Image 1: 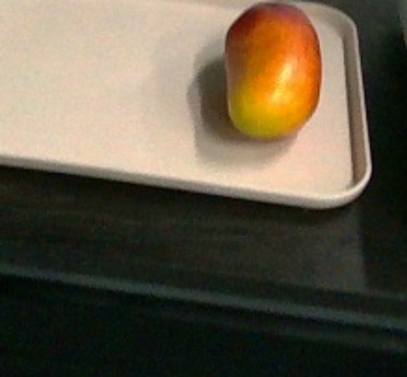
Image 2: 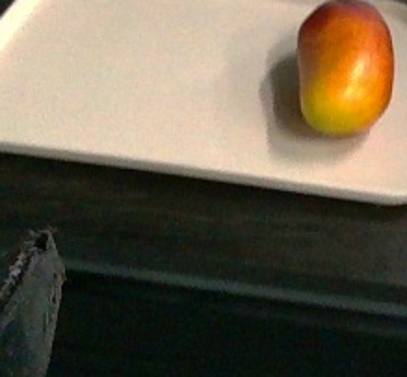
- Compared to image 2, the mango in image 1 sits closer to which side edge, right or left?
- Left
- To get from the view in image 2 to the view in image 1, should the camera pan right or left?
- Right
